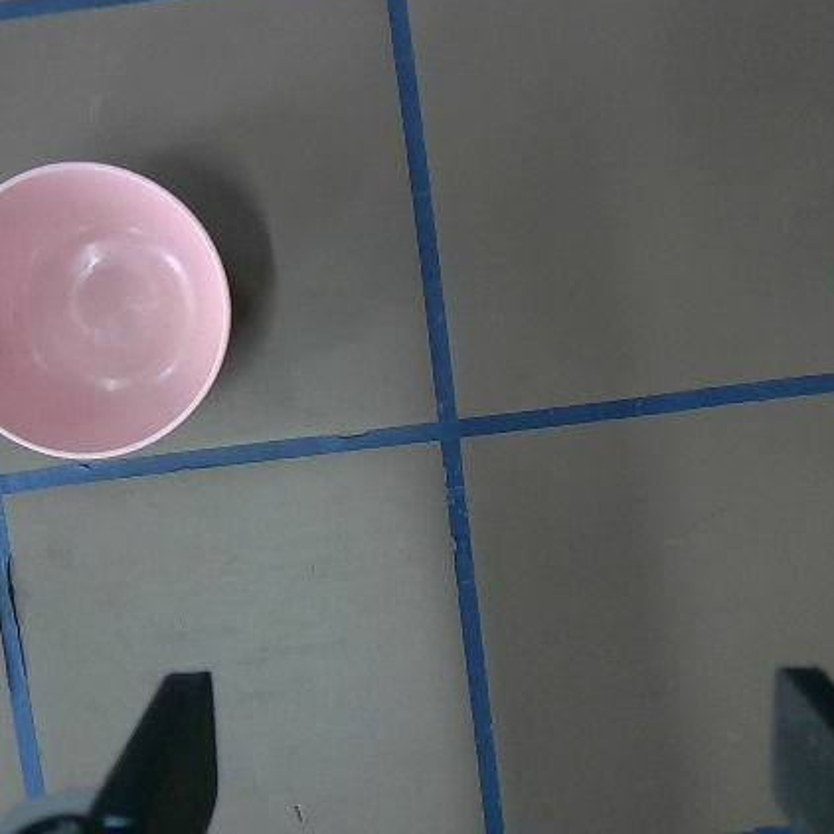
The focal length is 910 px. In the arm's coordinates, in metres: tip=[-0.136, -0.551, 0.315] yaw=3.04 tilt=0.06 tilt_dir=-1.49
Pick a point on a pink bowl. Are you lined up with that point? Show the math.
Pink bowl: pixel (83, 299)
Spot straight below the gripper: (447, 444)
Error right in the picture ≈ -0.184 m
Error up in the picture ≈ 0.077 m
Picture right, in the arm's axes = (cos(yaw), sin(yaw)) = (cos(3.04), sin(3.04)) = (-0.995, 0.101)
Picture up, in the arm's axes = (-sin(yaw), cos(yaw)) = (-0.101, -0.995)
Move = error right * picture right + error up * picture up = -0.184 * (-0.995, 0.101) + 0.077 * (-0.101, -0.995) = (0.175, -0.095) m
New position = tip + move = (-0.136, -0.551) + (0.175, -0.095) = (0.039, -0.646) m
Length of the move = sqrt(0.175^2 + (-0.095)^2) = 0.199 m
Lined up (within 0.02 m)? 0.199 >= 0.02, so no
